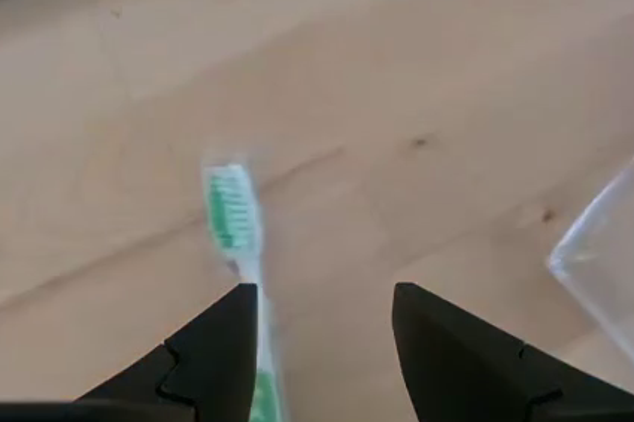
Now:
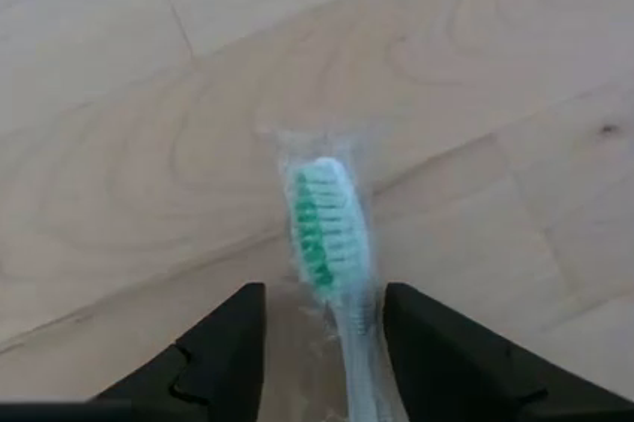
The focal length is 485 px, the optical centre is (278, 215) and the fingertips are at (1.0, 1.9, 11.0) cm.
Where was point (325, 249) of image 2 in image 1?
[231, 224]
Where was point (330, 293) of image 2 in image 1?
[235, 252]
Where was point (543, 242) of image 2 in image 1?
[378, 219]
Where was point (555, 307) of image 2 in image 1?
[387, 262]
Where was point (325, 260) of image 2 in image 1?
[230, 231]
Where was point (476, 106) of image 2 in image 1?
[331, 130]
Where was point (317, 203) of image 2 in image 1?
[225, 193]
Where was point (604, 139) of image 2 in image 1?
[418, 149]
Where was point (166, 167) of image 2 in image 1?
[114, 177]
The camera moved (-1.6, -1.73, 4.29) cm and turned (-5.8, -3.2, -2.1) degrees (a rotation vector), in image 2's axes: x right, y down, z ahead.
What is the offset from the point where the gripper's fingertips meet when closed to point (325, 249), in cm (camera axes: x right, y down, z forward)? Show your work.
Match in image 1: (231, 224)
Lens distortion: small
Without the rotation = (231, 224) rotated by (5.8, 3.2, 2.1) degrees = (259, 174)
Parallax in y = 174 - 249 = -75 px
Pixels from centre = 174 - 215 = -41 px
Depth = (focal length × move down - pixels from centre × move ahead) / parallax = (485 × (-1.73) - (-41) × 4.29) / (-75) = (-839.05 - (-175.89)) / (-75) = -663.16 / (-75) = 8.8 cm
Right of the camera = (x - centre x) × depth / focal length = (325 - 278) × 8.8 / 485 = 0.9 cm
Down from the camera = (y - centre y) × depth / focal length = (249 - 215) × 8.8 / 485 = 0.6 cm
Offset = (right, down, depth) - fingertips = (0.9, 0.6, 8.8) - (1.0, 1.9, 11.0) = (-0.1, -1.3, -2.2) cm
If I closed now, would that point be between the fingertips? no
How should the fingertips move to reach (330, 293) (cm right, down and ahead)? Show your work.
Match in image 1: (235, 252)
Lens distortion: small
Without the rotation = (235, 252) rotated by (5.8, 3.2, 2.1) degrees = (262, 202)
Parallax in y = 202 - 293 = -91 px
Pixels from centre = 202 - 215 = -13 px
Depth = (focal length × move down - pixels from centre × move ahead) / parallax = (485 × (-1.73) - (-13) × 4.29) / (-91) = (-839.05 - (-55.77)) / (-91) = -783.28 / (-91) = 8.6 cm
Right of the camera = (x - centre x) × depth / focal length = (330 - 278) × 8.6 / 485 = 0.9 cm
Down from the camera = (y - centre y) × depth / focal length = (293 - 215) × 8.6 / 485 = 1.4 cm
Offset = (right, down, depth) - fingertips = (0.9, 1.4, 8.6) - (1.0, 1.9, 11.0) = (-0.1, -0.5, -2.4) cm
If I closed now, would that point be between the fingertips? maybe
